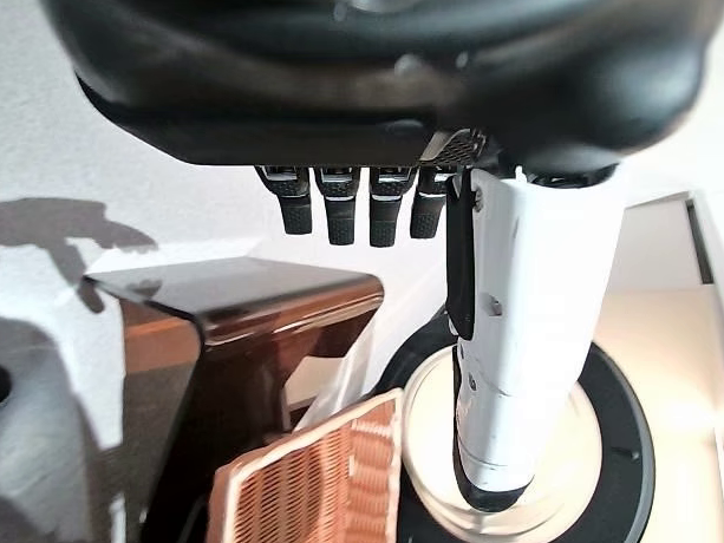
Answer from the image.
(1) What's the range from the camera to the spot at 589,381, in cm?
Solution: 52.0
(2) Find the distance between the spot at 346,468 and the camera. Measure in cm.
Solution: 50.6
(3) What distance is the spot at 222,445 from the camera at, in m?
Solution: 0.502
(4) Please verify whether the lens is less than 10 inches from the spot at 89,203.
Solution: no
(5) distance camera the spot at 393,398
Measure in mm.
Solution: 484
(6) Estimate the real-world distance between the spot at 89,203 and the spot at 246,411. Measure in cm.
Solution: 40.2
